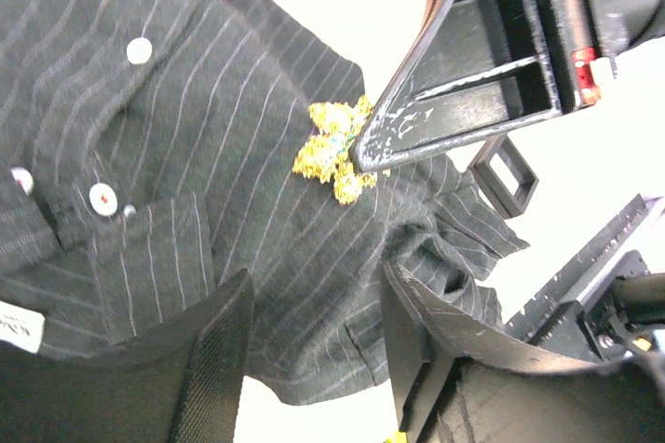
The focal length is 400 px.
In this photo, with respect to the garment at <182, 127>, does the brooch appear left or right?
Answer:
right
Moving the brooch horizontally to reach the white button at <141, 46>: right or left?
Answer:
left
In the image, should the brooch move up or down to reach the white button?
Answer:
up
